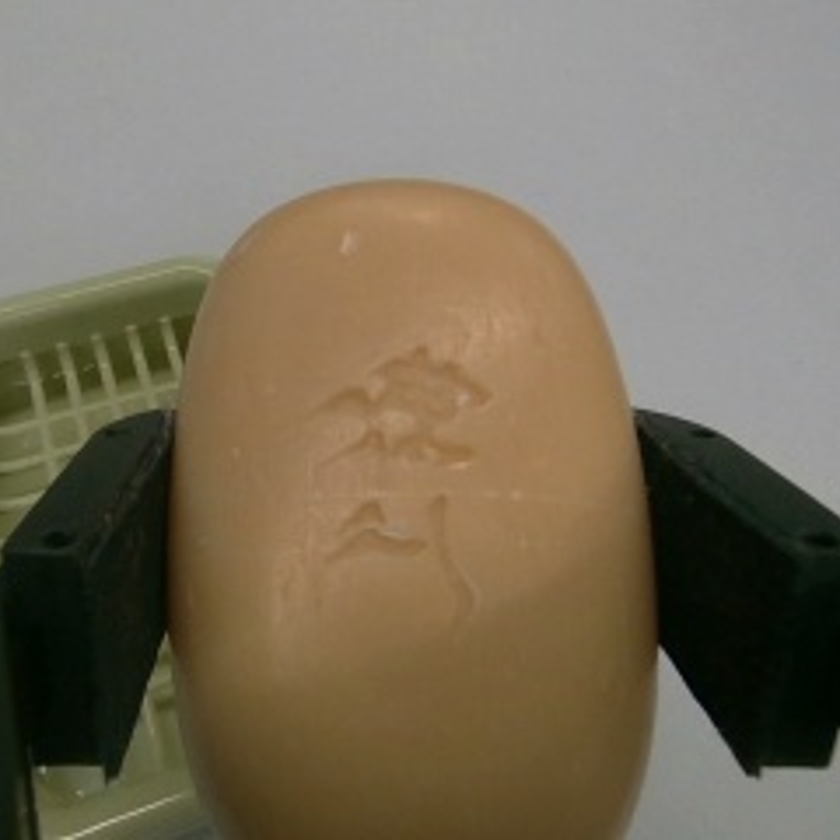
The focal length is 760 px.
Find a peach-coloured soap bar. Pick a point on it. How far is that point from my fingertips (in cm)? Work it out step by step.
Where the fingertips would meet: at (383, 470), depth: about 11.4 cm
Peach-coloured soap bar: at (414, 635), depth: about 7.2 cm
Ahead = object depth - fingertip depth = 7.2 - 11.4 = -4.2 cm
Right of the fingertips: about 0.0 cm
Down from the fingertips: about 1.3 cm
Straight-line distance = sqrt(ahead^2 + right^2 + down^2) = sqrt((-4.2)^2 + 0.0^2 + 1.3^2) = 4.4 cm
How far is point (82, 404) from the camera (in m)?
0.19
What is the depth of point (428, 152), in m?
0.26
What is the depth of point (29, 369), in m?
0.19
